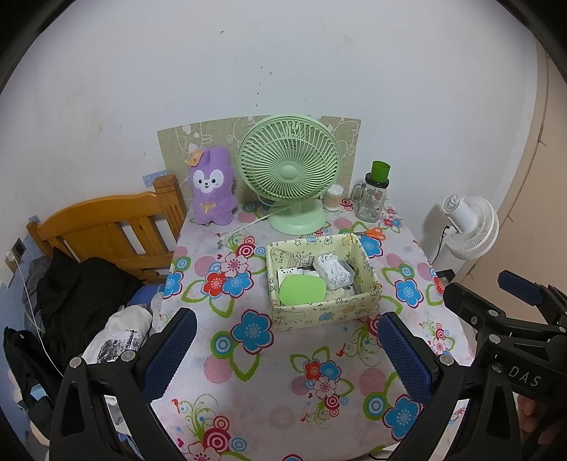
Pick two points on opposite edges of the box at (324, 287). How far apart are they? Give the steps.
True size ~ 17.7 cm
Edges: (317, 236), (329, 322)
Apparent size = sqrt((329 - 317)**2 + (322 - 236)**2) = 87 px
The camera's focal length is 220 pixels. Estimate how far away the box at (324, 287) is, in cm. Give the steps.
Distance = focal length * true size / apparent size = 220 * 17.7 / 87 = 44.8 cm
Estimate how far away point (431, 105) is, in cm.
48.8
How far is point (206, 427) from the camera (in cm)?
26.4
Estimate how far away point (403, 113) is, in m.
0.519
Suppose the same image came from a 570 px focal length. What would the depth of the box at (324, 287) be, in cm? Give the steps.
Distance = focal length * true size / apparent size = 570 * 17.7 / 87 = 116.0 cm
